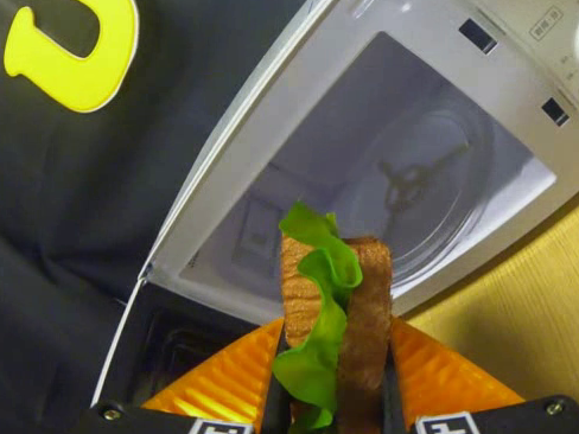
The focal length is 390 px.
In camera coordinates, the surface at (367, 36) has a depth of 6.1 in.
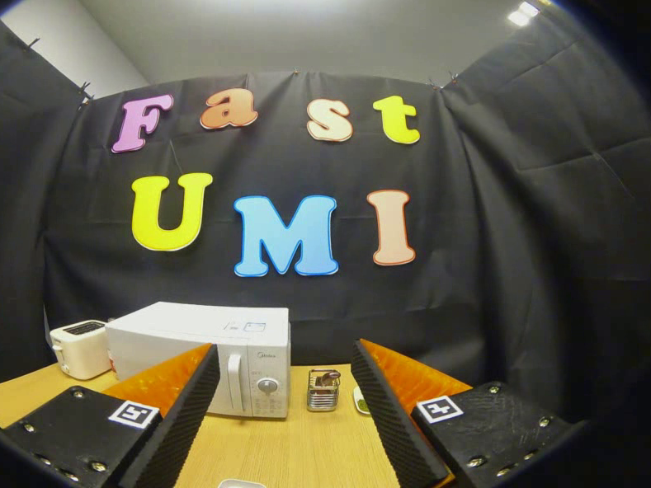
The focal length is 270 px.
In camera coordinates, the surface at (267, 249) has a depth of 34.1 in.
